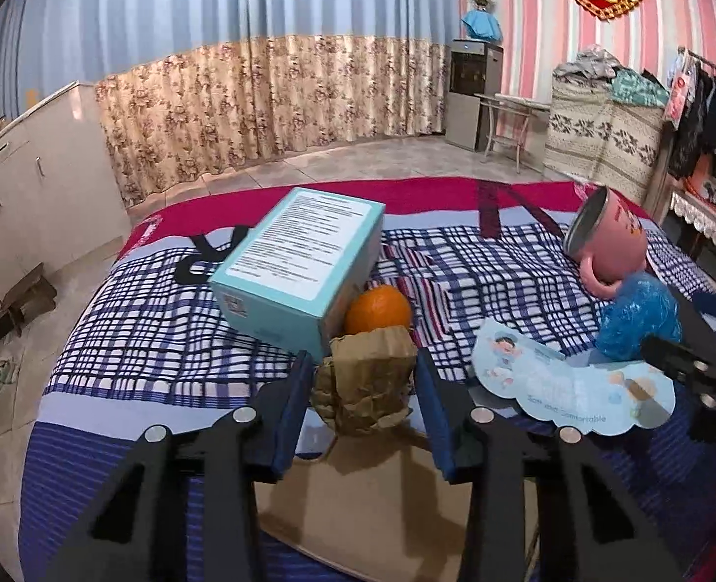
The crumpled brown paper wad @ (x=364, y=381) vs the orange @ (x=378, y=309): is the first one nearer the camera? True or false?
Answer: True
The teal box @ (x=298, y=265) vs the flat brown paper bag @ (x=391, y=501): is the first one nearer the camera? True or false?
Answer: False
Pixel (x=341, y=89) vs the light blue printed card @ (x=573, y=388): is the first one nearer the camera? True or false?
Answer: False
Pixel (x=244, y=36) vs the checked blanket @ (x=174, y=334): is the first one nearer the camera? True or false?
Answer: False
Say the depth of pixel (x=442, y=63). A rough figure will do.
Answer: 83 inches
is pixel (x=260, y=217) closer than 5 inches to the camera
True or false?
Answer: False
